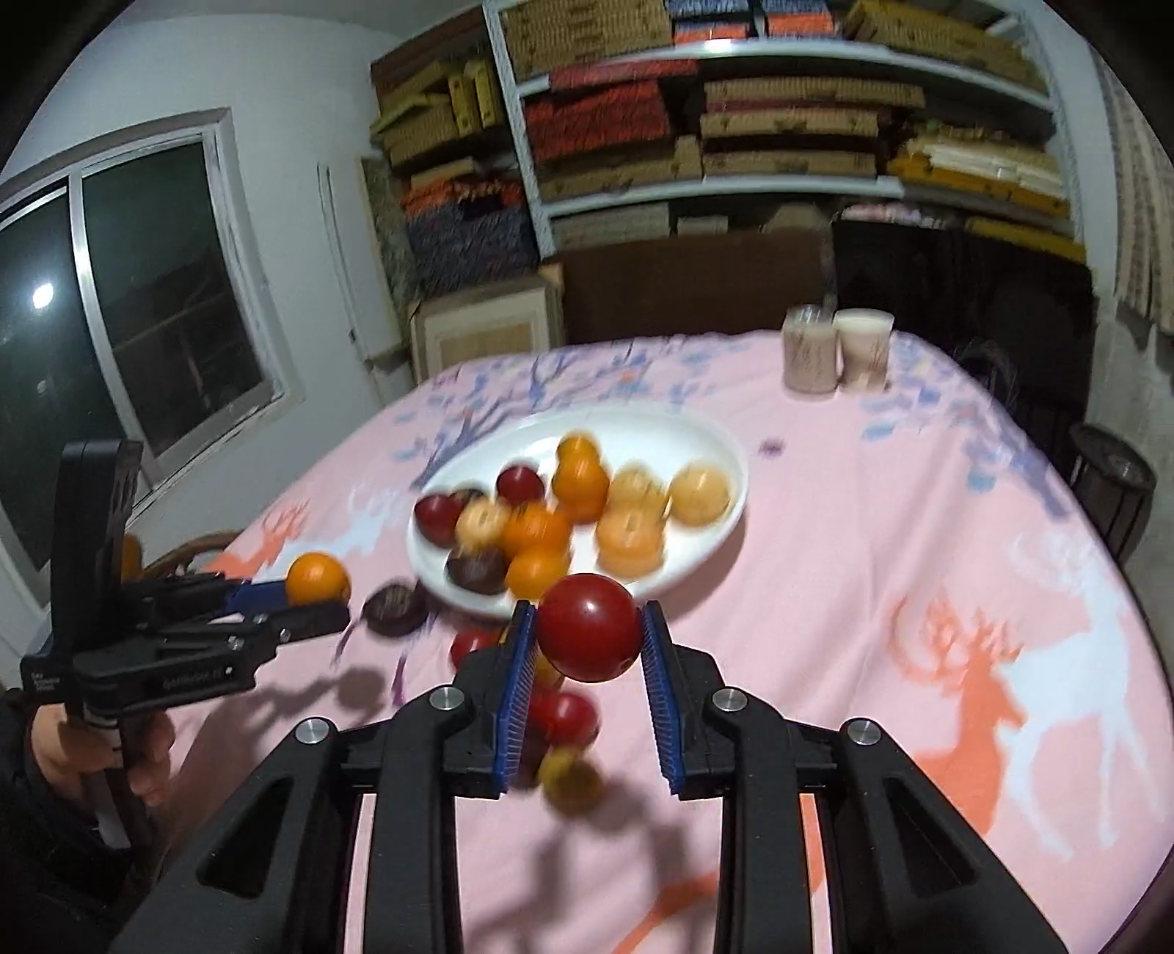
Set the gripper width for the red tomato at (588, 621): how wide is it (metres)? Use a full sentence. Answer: In reality, the red tomato at (588, 621) is 0.025 m wide.
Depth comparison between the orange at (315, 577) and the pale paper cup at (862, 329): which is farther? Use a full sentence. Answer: Of the orange at (315, 577) and the pale paper cup at (862, 329), the camera is farther from the pale paper cup.
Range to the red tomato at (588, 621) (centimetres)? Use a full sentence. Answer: The distance between the lens and the red tomato at (588, 621) is 10.4 cm.
